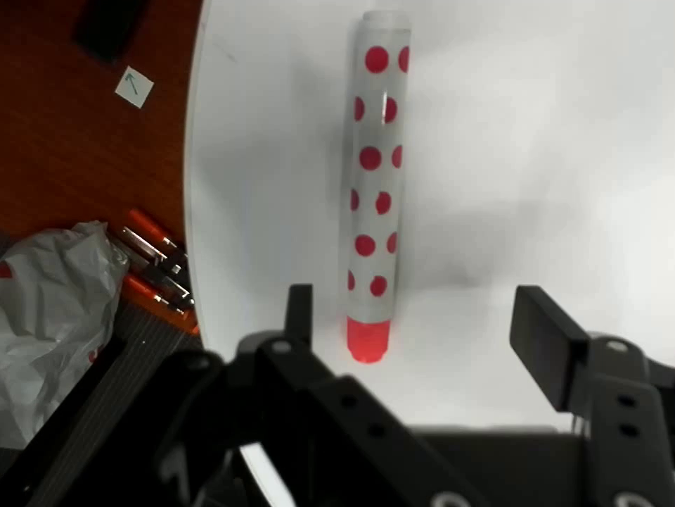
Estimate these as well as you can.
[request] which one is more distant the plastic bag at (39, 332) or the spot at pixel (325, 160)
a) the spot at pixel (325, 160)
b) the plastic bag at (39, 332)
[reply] b
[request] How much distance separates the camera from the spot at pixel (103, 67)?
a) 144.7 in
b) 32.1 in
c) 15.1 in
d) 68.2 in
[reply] b
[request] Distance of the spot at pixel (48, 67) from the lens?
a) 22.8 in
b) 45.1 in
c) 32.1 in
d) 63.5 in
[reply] c
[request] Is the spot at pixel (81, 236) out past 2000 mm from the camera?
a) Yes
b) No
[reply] b
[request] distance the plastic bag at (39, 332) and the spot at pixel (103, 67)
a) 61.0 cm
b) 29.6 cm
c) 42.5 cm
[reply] c
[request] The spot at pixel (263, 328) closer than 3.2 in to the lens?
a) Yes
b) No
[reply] b
